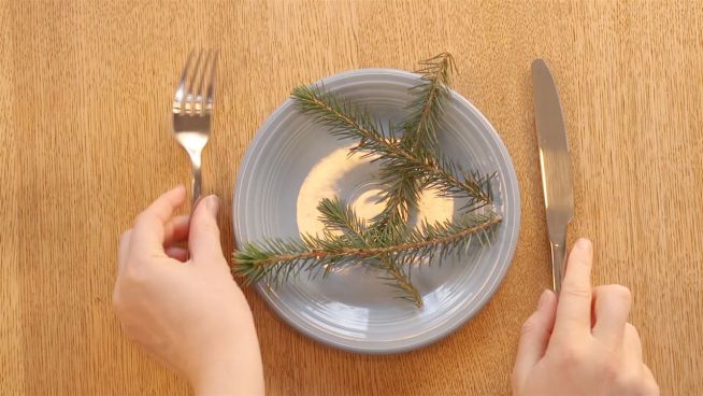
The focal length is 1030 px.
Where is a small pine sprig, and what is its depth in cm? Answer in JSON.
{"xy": [359, 248], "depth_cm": 63.6}
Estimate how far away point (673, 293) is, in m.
0.692
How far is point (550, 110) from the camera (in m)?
0.688
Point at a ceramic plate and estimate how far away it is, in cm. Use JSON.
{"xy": [329, 172], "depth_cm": 68.9}
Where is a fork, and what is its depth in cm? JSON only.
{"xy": [195, 110], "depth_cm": 67.8}
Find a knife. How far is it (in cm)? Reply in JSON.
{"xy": [554, 165], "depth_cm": 68.4}
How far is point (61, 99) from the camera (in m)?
0.697
